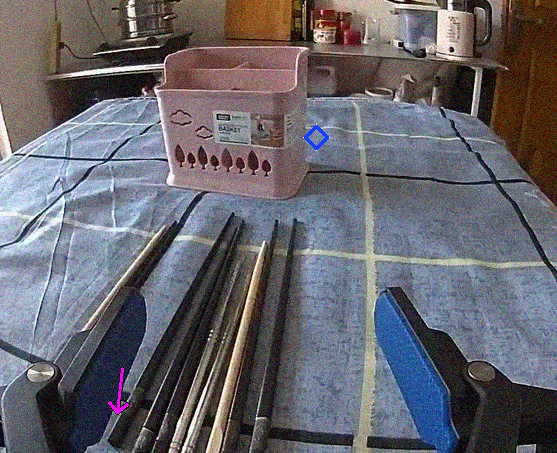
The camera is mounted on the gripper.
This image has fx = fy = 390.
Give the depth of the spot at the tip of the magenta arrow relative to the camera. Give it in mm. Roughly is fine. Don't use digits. One hundred eighty-four millimetres.
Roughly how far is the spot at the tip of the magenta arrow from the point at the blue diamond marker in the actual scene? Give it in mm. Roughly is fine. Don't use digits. Four hundred thirty-nine millimetres.
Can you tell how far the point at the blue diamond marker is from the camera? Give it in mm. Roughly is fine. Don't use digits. Five hundred thirty millimetres.
